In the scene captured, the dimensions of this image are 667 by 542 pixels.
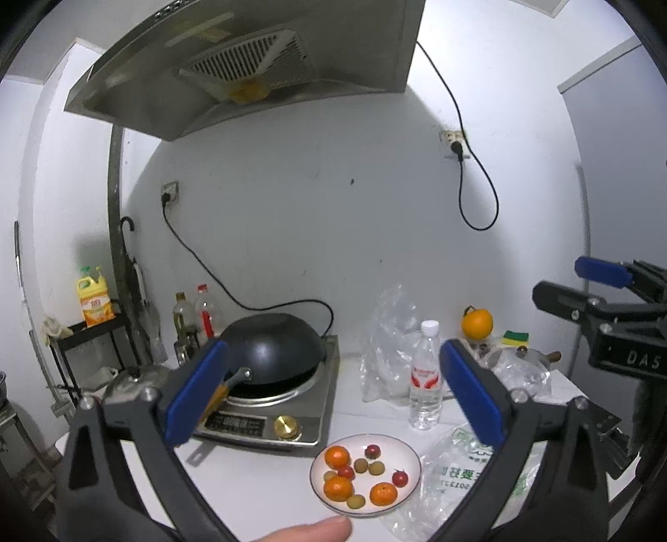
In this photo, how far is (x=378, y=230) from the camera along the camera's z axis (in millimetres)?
732

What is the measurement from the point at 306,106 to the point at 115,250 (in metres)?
0.930

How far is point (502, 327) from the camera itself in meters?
0.714

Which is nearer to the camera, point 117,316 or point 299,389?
point 299,389

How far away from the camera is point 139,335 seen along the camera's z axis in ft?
2.731

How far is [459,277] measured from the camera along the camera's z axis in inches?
28.21

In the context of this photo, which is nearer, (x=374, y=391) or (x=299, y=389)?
(x=299, y=389)

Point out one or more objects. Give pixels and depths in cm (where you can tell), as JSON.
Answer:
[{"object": "water bottle", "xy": [426, 375]}, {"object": "bigger orange", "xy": [477, 323], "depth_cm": 61.5}, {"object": "printed plastic bag", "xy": [459, 471], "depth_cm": 28.6}, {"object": "black wok", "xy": [273, 348], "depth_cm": 54.3}, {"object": "induction cooker", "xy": [292, 417], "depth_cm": 41.4}, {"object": "white plate", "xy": [411, 455], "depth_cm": 33.3}]

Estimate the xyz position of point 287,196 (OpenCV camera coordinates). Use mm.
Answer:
(-136, -224, 754)

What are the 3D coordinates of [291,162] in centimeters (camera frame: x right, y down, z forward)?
(-12.4, -33.1, 73.6)

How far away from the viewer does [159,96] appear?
498 mm

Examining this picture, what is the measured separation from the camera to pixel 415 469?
0.982 feet

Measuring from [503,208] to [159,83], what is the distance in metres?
1.103

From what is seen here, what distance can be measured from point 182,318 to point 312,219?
56.0 centimetres

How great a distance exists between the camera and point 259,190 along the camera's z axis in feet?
2.503

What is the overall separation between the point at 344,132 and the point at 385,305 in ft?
1.715

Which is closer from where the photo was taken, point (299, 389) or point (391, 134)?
point (299, 389)

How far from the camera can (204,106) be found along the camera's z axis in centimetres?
67.6
